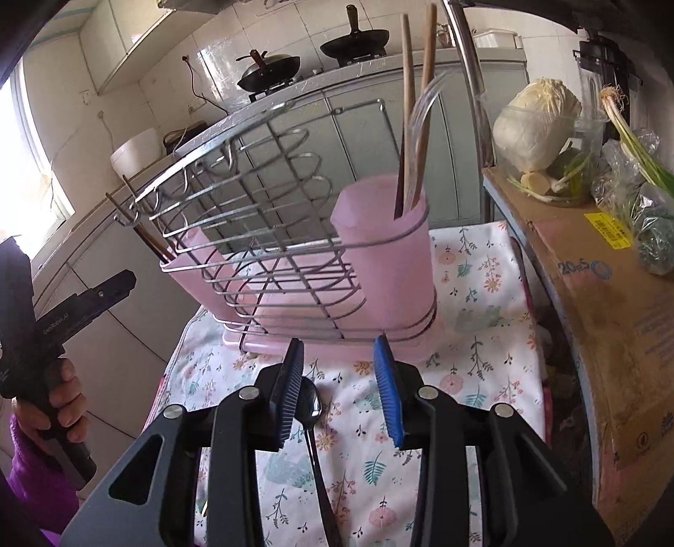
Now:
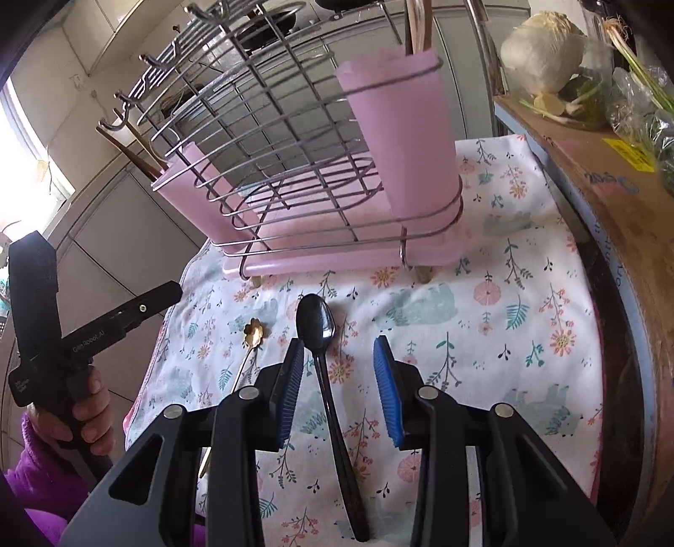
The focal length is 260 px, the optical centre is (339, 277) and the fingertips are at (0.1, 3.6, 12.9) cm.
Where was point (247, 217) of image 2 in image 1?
[247, 300]
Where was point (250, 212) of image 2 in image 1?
[250, 294]
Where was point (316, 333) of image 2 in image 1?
[306, 409]
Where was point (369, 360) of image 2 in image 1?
[349, 434]
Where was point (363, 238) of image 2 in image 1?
[349, 337]
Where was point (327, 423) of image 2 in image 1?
[314, 480]
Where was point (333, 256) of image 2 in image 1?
[323, 347]
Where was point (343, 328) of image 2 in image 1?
[329, 407]
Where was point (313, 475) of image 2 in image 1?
[302, 518]
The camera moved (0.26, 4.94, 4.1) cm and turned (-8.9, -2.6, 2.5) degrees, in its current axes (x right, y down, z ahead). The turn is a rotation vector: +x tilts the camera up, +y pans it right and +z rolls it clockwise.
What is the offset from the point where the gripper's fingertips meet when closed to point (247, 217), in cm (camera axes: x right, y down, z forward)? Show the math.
In image 1: (247, 300)
Lens distortion: too large to triangulate
Depth by eye: about 27.1 cm
Right of the camera: about -10.2 cm
Down from the camera: about -6.7 cm
From the fingertips = (right, down, depth) - fingertips = (-10.2, -6.7, 27.1) - (0.1, 3.6, 12.9) = (-10.3, -10.3, 14.2) cm
Would closing now pinch that exact spot? no
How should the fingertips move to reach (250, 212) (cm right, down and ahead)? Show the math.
In image 1: (250, 294)
Lens distortion: too large to triangulate
Depth by eye: about 27.6 cm
Right of the camera: about -10.0 cm
Down from the camera: about -7.5 cm
From the fingertips = (right, down, depth) - fingertips = (-10.0, -7.5, 27.6) - (0.1, 3.6, 12.9) = (-10.1, -11.1, 14.7) cm
Would closing now pinch that exact spot? no
